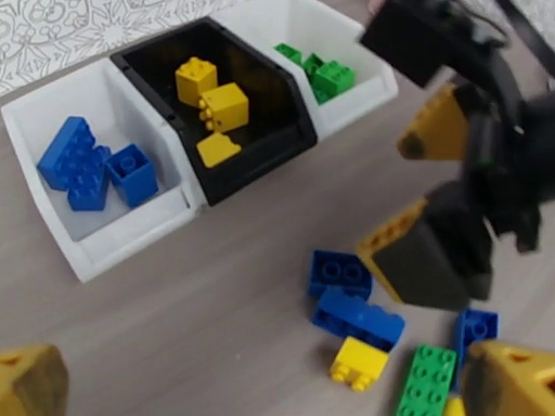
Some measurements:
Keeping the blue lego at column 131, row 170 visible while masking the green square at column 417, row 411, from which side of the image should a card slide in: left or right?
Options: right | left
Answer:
right
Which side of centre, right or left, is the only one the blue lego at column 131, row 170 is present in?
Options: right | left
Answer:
left
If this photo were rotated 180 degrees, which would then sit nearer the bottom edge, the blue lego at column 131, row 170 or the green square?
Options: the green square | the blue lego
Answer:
the blue lego
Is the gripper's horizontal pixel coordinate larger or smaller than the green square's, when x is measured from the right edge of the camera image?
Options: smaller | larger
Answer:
larger
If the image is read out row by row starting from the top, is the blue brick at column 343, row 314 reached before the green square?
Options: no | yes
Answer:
yes
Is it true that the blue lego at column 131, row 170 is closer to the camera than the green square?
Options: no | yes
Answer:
no
